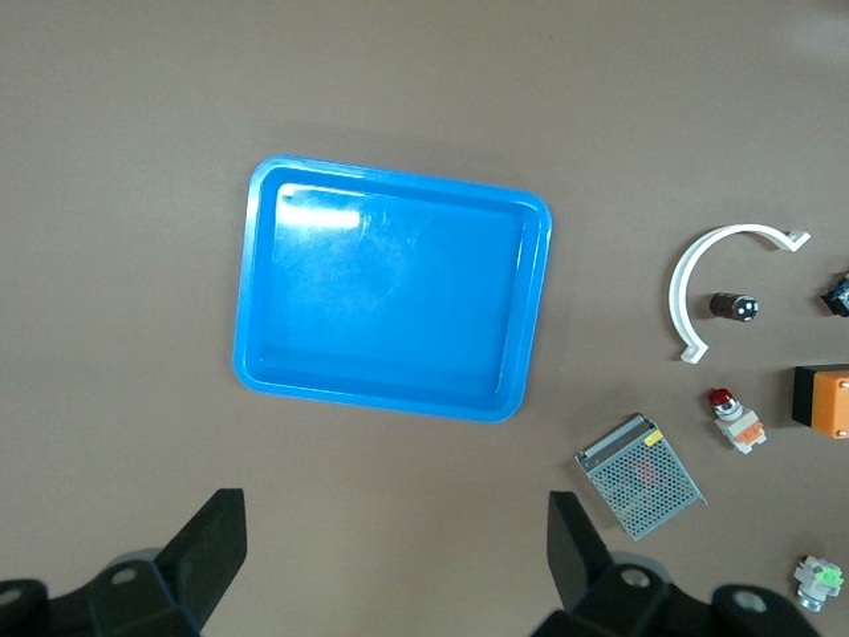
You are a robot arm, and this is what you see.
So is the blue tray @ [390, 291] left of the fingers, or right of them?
Left!

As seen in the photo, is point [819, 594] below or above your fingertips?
Below.

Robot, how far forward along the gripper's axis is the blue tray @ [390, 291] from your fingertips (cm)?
44.3 cm forward.

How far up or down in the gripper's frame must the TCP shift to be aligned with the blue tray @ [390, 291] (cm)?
6.2 cm up.

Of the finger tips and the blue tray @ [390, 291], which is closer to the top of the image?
The blue tray @ [390, 291].

